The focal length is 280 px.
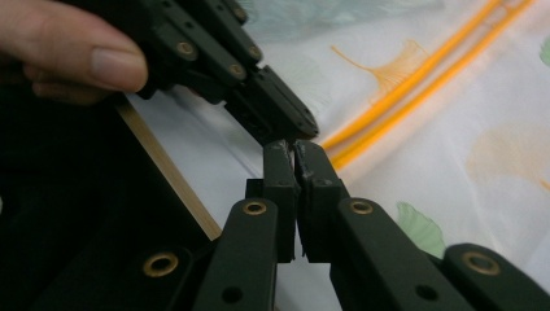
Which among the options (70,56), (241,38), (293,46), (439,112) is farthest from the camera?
(293,46)

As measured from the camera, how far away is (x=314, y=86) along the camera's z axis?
0.166 metres

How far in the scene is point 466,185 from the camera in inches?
5.18

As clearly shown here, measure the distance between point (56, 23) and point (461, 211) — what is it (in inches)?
6.75

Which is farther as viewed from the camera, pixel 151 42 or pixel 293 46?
pixel 293 46

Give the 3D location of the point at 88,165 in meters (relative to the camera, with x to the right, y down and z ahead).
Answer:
(-0.147, 0.008, 0.222)

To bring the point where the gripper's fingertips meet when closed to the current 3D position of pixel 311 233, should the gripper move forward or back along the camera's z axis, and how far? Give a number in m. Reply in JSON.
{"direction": "back", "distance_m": 0.034}

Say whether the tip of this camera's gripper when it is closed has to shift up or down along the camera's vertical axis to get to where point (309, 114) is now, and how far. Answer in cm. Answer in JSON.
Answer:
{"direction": "up", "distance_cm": 2.6}

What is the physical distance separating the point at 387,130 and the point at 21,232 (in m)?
0.230

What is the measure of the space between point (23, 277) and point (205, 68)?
0.169 m

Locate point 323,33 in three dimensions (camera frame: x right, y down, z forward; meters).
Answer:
(0.033, -0.081, 0.187)

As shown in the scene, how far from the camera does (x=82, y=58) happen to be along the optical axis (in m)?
0.093

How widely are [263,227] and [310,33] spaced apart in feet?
0.529

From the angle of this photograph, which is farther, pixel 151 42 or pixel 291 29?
pixel 291 29

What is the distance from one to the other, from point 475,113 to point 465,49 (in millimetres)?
49

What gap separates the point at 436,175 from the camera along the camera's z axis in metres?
0.135

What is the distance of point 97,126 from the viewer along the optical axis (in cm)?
24.2

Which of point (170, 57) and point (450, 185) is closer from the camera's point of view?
point (170, 57)

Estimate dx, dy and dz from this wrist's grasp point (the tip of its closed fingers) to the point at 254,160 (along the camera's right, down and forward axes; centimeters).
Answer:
(-1.9, -0.4, 3.1)

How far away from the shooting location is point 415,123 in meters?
0.149

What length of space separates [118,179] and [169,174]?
0.092 m

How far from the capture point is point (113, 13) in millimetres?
96

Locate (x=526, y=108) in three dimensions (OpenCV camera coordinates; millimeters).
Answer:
(136, -26, 152)

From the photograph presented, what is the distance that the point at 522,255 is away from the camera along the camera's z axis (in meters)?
0.115

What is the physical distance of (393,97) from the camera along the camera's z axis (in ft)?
0.519

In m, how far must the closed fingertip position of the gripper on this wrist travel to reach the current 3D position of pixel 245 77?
0.043

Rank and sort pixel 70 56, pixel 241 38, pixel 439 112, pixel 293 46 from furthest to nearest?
pixel 293 46 → pixel 439 112 → pixel 241 38 → pixel 70 56
